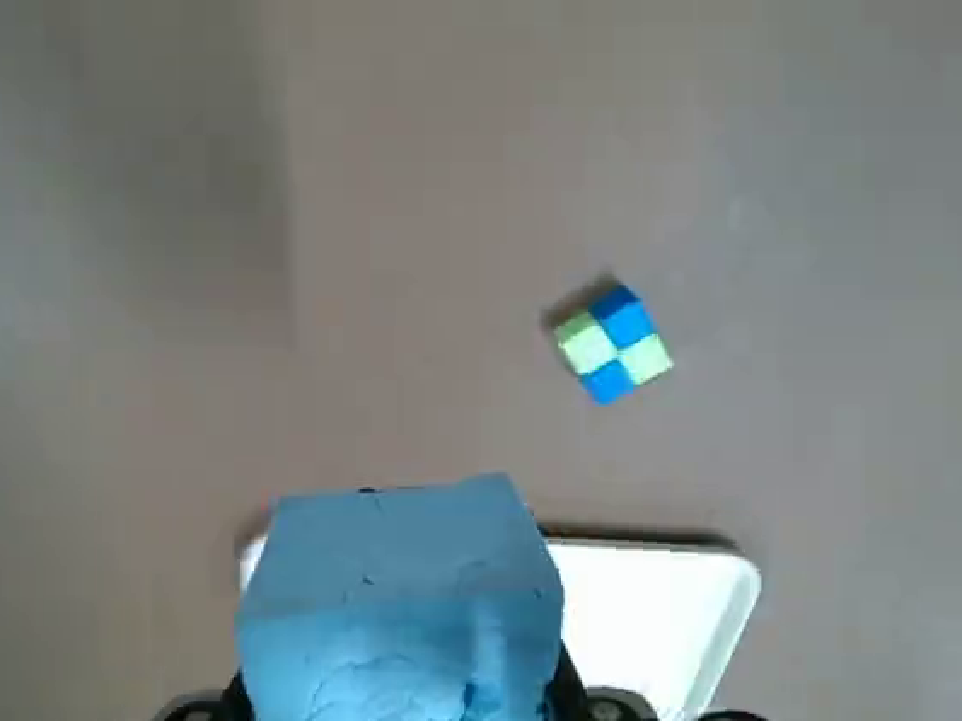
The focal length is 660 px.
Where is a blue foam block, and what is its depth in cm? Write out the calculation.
Location: (401, 616)
Edges: (239, 646), (560, 646)
Apparent size = 560 - 239 = 321 px
Actual size ≈ 6.2 cm
Depth = focal length · actual size / apparent size = 660 · 6.2 / 321 = 12.7 cm
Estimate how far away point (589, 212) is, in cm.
29.9
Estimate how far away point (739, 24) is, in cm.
26.6
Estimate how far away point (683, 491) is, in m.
0.37
